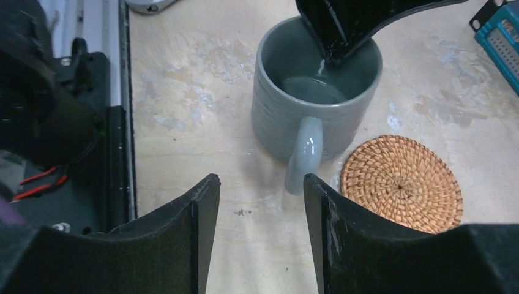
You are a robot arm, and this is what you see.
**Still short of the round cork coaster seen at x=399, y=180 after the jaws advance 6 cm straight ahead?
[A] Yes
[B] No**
[B] No

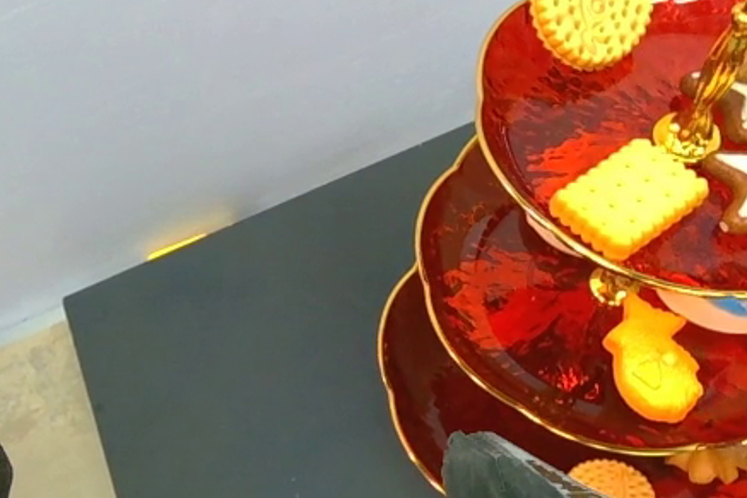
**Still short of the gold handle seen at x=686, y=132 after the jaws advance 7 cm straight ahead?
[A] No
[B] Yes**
[B] Yes

